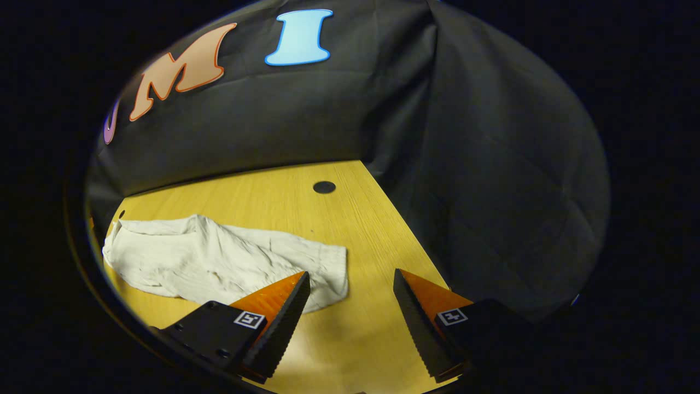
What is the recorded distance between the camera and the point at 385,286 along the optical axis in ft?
0.729

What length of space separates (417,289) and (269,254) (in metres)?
0.222

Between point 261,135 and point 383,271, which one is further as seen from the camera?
point 261,135

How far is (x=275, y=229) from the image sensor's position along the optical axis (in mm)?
293

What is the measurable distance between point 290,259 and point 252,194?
22.4cm

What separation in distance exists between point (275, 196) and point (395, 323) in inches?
14.30

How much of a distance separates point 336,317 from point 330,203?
0.255 metres

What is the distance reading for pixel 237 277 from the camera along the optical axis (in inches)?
7.79

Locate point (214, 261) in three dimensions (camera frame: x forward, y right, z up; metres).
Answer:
(0.208, -0.228, -0.114)

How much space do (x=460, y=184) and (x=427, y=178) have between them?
0.442 ft

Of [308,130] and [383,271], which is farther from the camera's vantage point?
[308,130]

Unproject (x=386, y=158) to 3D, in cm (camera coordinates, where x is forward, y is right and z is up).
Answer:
(58.9, 12.5, 16.8)

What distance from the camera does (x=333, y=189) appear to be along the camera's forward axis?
1.355 ft

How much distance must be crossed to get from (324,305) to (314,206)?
0.224 metres

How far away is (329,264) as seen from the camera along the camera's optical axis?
0.240 metres

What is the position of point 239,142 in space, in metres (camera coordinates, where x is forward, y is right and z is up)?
(0.356, -0.284, 0.169)

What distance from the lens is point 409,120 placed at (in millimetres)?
500

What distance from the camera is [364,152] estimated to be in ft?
1.757

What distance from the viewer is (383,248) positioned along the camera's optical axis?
282 mm

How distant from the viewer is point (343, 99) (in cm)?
38.6

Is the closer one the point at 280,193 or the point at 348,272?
the point at 348,272

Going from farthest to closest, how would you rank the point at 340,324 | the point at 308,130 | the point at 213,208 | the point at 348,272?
the point at 308,130
the point at 213,208
the point at 348,272
the point at 340,324

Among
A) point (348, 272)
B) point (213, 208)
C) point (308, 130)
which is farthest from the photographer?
point (308, 130)
